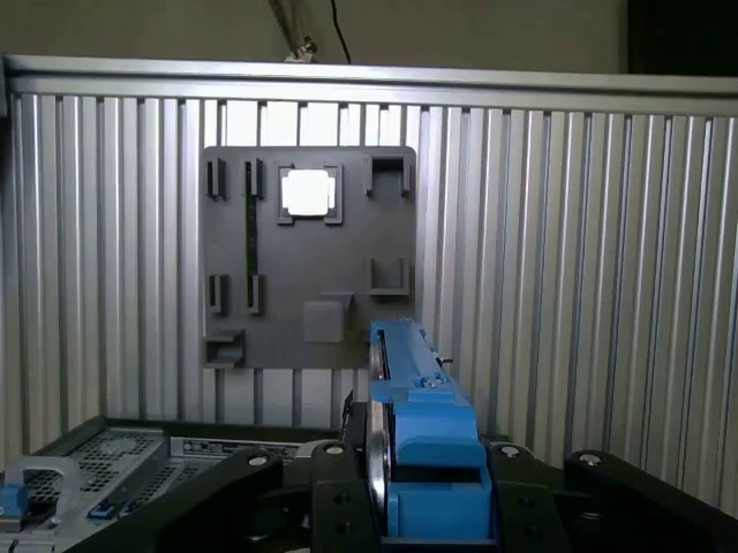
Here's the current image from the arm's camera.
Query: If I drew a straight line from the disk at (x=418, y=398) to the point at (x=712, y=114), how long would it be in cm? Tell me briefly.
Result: Somewhere around 50.1cm.
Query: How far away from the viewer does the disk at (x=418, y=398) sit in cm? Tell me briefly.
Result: Around 11.8cm.
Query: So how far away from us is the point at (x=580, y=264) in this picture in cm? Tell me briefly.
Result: Depth: 45.4cm.
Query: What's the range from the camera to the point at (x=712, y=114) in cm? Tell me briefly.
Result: Roughly 44.5cm.
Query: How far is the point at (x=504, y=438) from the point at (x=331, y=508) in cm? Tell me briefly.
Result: Around 40.8cm.
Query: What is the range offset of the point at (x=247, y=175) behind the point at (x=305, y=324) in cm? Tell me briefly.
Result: That's about 11.5cm.
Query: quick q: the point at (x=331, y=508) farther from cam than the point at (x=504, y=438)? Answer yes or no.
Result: no
